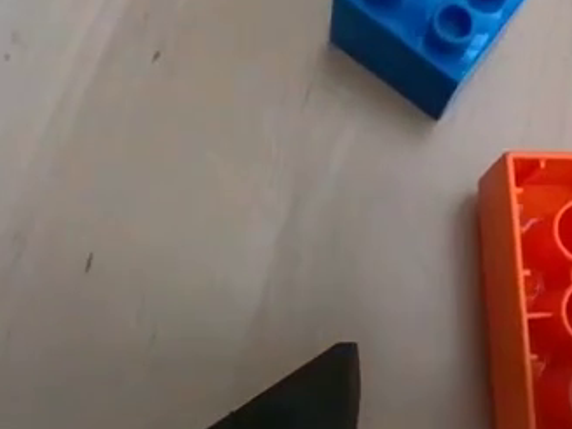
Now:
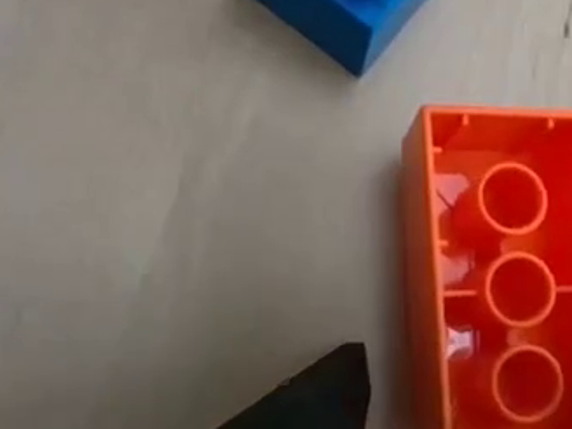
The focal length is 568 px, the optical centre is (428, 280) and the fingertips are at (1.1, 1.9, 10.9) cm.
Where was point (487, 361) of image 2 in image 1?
[564, 375]
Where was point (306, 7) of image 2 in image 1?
[395, 63]
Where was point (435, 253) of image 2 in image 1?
[519, 282]
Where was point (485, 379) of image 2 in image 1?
[563, 390]
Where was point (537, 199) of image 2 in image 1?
out of view
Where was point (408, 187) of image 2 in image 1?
[488, 221]
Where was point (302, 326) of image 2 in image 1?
[395, 342]
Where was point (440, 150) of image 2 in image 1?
[521, 191]
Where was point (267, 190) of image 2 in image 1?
[360, 224]
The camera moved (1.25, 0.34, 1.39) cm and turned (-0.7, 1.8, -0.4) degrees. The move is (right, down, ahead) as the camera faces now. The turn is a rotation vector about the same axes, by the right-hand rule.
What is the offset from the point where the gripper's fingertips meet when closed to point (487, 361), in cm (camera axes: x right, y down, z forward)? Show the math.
Match in image 1: (564, 375)
Lens distortion: small
With the camera's turn undone = (564, 375) rotated by (0.7, -1.8, 0.4) degrees = (544, 368)
Disparity in x = 544 - 487 = 57 px
Pixels from centre = 544 - 428 = 116 px
Depth = (focal length * move right - pixels from centre * move ahead) / disparity = (568 * 1.25 - 116 * 1.39) / 57 = (710 - 161.24) / 57 = 548.76 / 57 = 9.6 cm
Right of the camera = (x - centre x) * depth / focal length = (487 - 428) * 9.6 / 568 = 1.0 cm
Down from the camera = (y - centre y) * depth / focal length = (361 - 280) * 9.6 / 568 = 1.4 cm
From the fingertips = (right, down, depth) - fingertips = (1.0, 1.4, 9.6) - (1.1, 1.9, 10.9) = (-0.1, -0.5, -1.3) cm
Would the fingertips close on that exact spot? yes
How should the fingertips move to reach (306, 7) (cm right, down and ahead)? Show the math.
Match in image 1: (395, 63)
Lens distortion: small
With the camera's turn undone = (395, 63) rotated by (0.7, -1.8, 0.4) degrees = (378, 54)
Disparity in x = 378 - 306 = 72 px
Pixels from centre = 378 - 428 = -50 px
Depth = (focal length * move right - pixels from centre * move ahead) / disparity = (568 * 1.25 - (-50) * 1.39) / 72 = (710 - (-69.5)) / 72 = 779.5 / 72 = 10.8 cm
Right of the camera = (x - centre x) * depth / focal length = (306 - 428) * 10.8 / 568 = -2.3 cm
Down from the camera = (y - centre y) * depth / focal length = (7 - 280) * 10.8 / 568 = -5.2 cm
From the fingertips = (right, down, depth) - fingertips = (-2.3, -5.2, 10.8) - (1.1, 1.9, 10.9) = (-3.4, -7.1, -0.1) cm
Would the fingertips close on that exact spot? no
